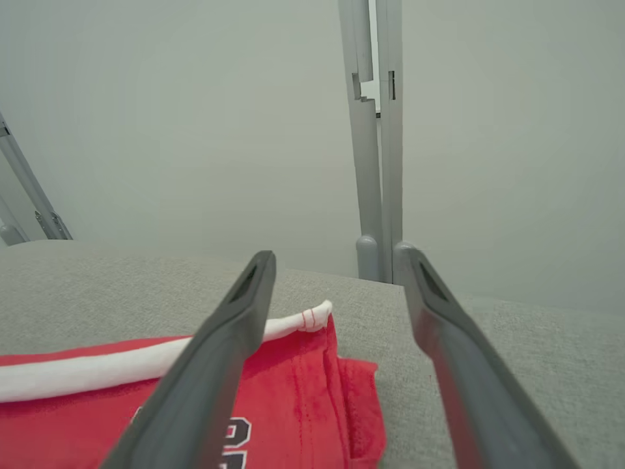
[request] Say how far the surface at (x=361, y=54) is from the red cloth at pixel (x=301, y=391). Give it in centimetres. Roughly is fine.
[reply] 42 cm
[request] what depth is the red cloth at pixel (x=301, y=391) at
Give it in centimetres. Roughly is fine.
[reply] 16 cm
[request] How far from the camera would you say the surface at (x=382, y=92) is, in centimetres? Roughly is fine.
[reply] 43 cm
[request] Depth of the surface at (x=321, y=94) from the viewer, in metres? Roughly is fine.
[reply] 0.47 m
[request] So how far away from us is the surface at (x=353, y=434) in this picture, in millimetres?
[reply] 140 mm
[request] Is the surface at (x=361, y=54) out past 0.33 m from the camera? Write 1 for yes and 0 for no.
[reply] 1
